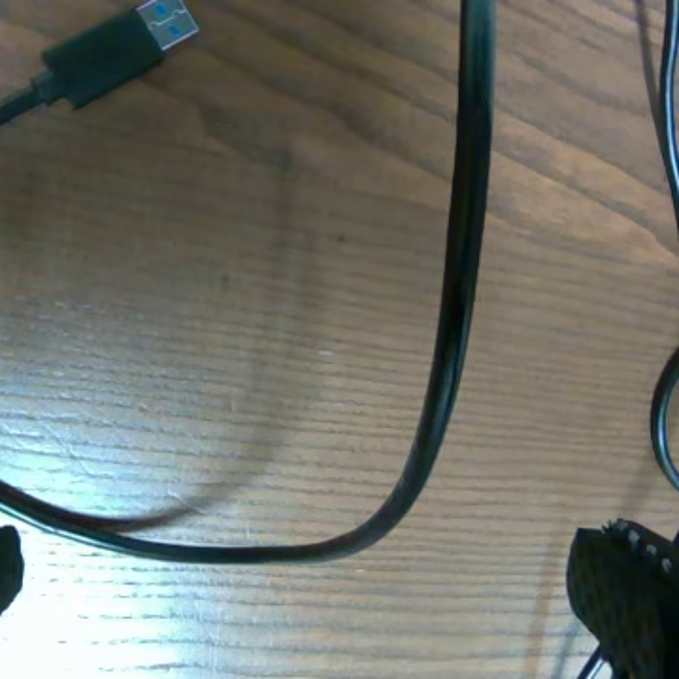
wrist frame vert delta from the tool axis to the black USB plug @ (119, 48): Up 7.1cm
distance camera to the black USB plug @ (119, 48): 15.9cm
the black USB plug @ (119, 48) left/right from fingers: Left 4.6cm
